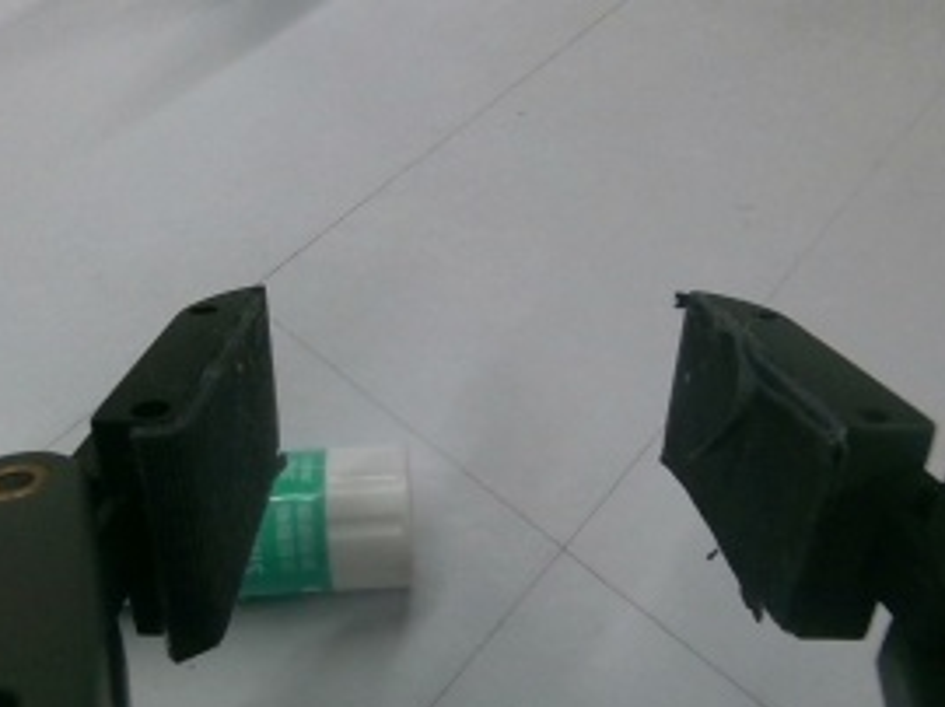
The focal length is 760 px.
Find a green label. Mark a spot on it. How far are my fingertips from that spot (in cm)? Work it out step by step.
Where the fingertips would meet: pixel (457, 387), depth ≈ 10.8 cm
Green label: pixel (285, 565), depth ≈ 12.5 cm
Ahead = object depth - fingertip depth = 12.5 - 10.8 = 1.7 cm
Right of the fingertips ≈ -2.7 cm
Down from the fingertips ≈ 2.9 cm
Total distance = √(ahead² + right² + down²) = √(1.7² + (-2.7)² + 2.9²) = 4.3 cm
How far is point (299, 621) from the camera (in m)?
0.138
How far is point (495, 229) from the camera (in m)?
0.187
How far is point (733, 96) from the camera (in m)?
0.213
